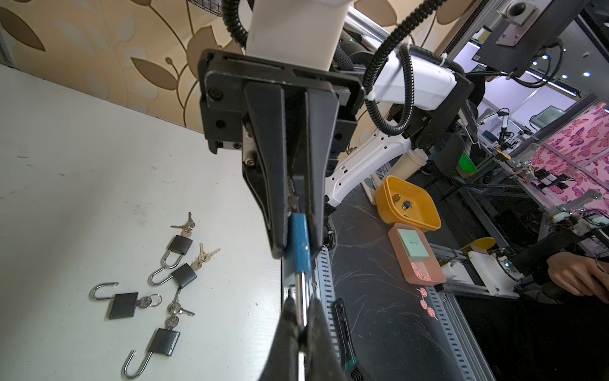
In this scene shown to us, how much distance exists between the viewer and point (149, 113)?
64.9 centimetres

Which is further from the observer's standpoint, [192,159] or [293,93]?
[192,159]

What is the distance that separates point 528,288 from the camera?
0.747m

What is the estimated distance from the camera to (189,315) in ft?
1.155

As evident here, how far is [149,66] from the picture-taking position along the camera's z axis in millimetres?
565

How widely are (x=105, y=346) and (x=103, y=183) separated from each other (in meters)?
0.278

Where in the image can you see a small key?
(291, 208)

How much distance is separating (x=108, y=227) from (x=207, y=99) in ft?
1.344

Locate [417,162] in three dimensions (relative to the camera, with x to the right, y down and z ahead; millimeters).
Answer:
(430, -98, 800)

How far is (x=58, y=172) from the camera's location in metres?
0.396

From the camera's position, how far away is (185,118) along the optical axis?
66.8 centimetres

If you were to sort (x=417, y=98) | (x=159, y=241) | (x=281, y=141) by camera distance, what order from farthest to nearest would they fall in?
(x=159, y=241) > (x=417, y=98) > (x=281, y=141)

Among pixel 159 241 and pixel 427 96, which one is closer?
pixel 427 96

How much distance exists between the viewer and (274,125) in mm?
103

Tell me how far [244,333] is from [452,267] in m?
0.734

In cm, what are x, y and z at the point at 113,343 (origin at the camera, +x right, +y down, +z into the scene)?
(-26.7, 20.0, 29.6)

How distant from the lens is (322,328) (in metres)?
0.074

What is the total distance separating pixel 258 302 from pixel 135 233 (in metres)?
0.257
